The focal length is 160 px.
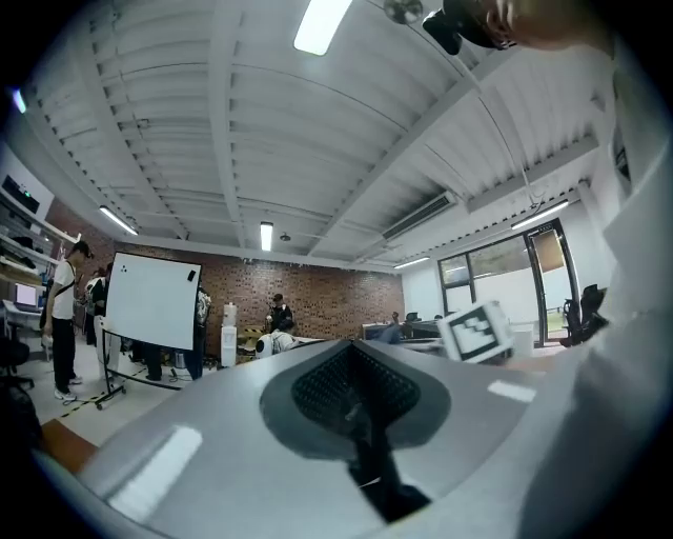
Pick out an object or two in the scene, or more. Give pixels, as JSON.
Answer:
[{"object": "mesh", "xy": [338, 384]}]

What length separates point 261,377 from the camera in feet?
0.196

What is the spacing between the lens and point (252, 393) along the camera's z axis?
49 millimetres

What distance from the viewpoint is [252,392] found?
0.163 ft

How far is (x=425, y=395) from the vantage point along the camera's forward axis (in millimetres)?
47

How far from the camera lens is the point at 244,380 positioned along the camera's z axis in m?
0.056

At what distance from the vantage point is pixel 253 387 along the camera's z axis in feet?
0.171

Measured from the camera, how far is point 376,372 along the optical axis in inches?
3.07

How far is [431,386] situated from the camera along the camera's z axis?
0.168 feet
